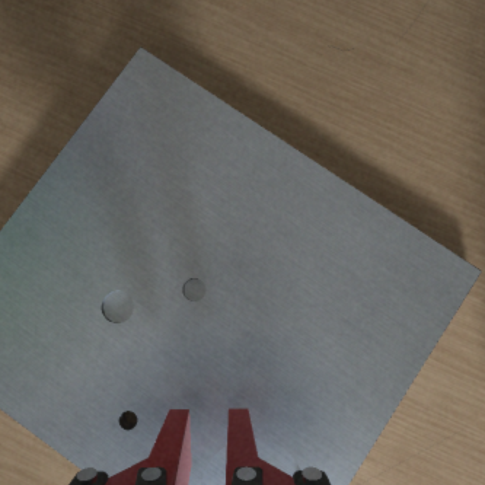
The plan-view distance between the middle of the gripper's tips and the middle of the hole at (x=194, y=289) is 0.047 m.
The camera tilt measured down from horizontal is 82 deg.
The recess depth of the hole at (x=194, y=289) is 0.005 m.
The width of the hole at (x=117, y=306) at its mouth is 0.012 m.
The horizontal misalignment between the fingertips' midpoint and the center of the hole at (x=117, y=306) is 0.054 m.
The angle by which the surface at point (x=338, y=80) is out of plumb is 90 deg.
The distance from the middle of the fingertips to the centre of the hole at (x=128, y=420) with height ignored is 0.031 m.
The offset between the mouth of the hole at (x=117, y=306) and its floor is 0.003 m.
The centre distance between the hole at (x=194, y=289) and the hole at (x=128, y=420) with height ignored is 0.053 m.
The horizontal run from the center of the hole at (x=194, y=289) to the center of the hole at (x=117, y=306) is 0.030 m.
